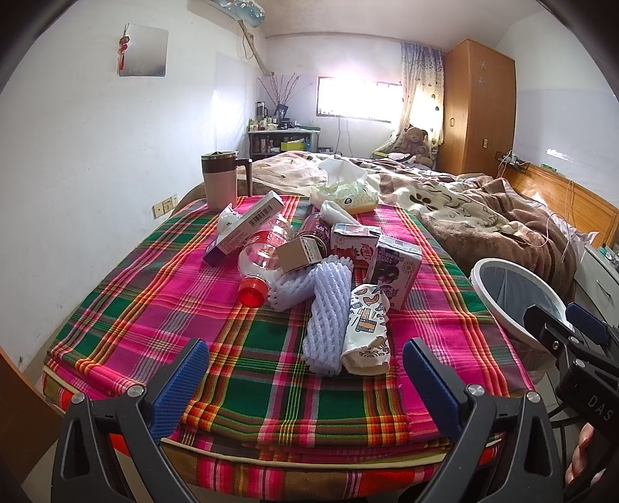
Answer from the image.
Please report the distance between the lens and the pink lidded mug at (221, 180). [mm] 481
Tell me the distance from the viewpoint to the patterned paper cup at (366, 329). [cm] 19.1
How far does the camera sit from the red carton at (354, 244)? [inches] 12.5
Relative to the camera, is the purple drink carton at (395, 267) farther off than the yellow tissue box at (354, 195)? No.
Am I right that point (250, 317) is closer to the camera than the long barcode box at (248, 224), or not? Yes.
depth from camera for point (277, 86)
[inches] 87.0
